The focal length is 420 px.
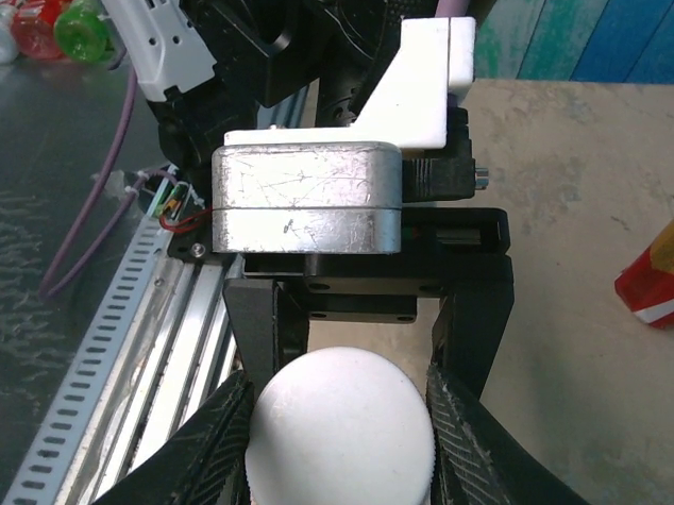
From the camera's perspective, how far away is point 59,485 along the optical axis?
0.319 metres

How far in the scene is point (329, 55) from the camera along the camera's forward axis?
0.668ft

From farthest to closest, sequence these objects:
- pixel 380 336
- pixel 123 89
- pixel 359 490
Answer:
pixel 123 89
pixel 380 336
pixel 359 490

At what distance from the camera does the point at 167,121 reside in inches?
14.21

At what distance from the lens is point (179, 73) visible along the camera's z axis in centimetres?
33.3

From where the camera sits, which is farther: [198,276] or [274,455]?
[198,276]

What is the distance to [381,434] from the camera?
80 millimetres

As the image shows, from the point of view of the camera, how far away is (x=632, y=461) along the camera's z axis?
1.029ft

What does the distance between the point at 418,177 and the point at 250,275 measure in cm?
8.5

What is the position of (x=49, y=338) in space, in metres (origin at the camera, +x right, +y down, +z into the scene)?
(-0.271, 0.081, 0.388)

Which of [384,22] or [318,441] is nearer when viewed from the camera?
[318,441]

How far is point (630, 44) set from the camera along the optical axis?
1.957 feet

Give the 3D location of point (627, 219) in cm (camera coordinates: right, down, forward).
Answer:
(31.2, -3.5, 44.3)

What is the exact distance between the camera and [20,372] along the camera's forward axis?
37.0 cm

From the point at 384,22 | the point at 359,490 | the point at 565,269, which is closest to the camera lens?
the point at 359,490

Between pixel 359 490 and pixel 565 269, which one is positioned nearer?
pixel 359 490

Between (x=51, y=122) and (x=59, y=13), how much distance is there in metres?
0.208

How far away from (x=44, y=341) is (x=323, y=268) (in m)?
0.372

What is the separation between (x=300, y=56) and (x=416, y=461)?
18.5 centimetres

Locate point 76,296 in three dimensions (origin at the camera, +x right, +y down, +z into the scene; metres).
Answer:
(-0.261, 0.044, 0.413)

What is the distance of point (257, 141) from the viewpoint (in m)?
0.090

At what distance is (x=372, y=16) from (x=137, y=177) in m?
0.436

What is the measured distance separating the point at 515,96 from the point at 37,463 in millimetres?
662
